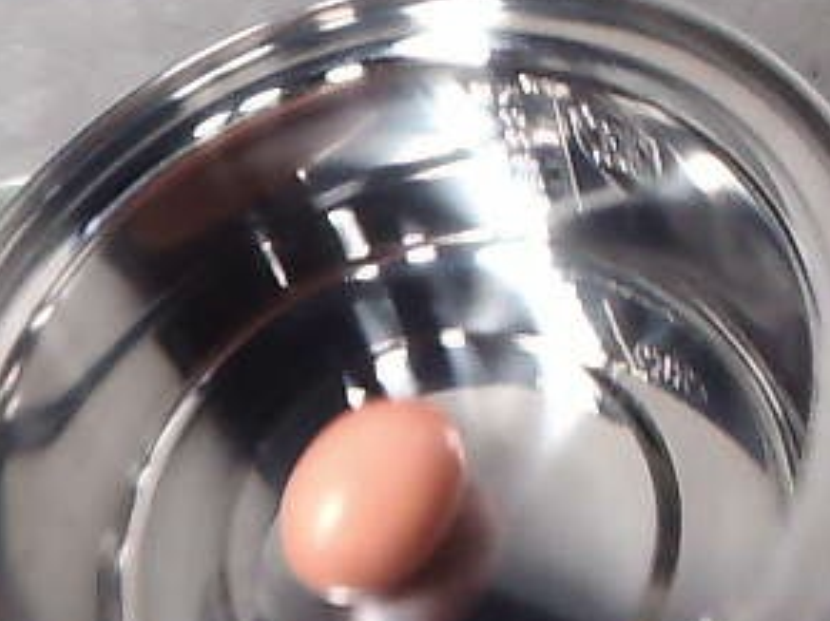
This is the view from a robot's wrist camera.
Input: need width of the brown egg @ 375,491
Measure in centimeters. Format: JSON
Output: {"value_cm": 4.7}
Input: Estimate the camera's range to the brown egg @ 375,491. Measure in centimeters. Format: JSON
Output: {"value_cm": 32.4}
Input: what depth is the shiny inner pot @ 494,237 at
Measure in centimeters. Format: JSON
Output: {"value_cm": 35.7}
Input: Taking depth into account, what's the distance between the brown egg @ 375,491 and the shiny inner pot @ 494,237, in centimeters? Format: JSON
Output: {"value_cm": 8.4}
